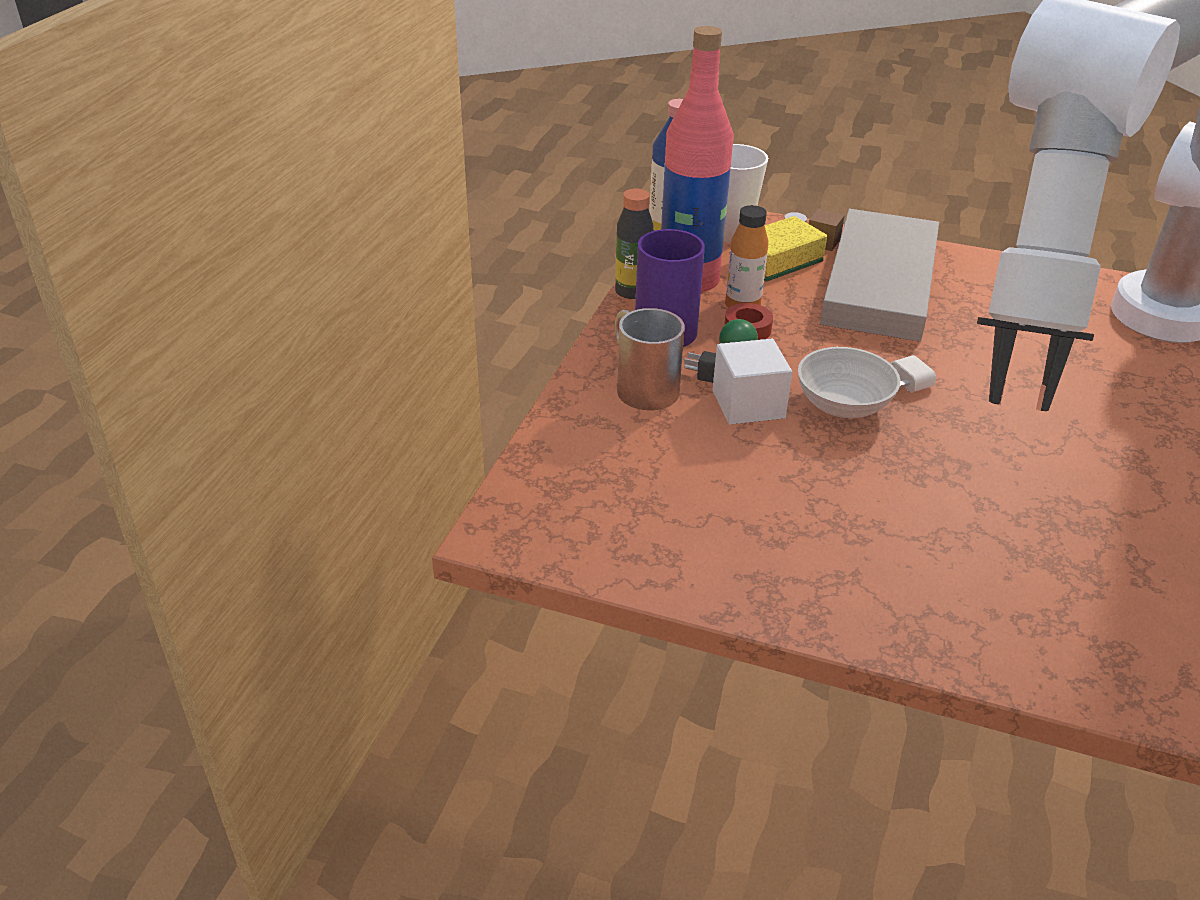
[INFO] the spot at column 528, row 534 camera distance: 1.009 m
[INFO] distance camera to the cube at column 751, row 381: 1.110 m
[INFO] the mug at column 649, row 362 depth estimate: 1.121 m
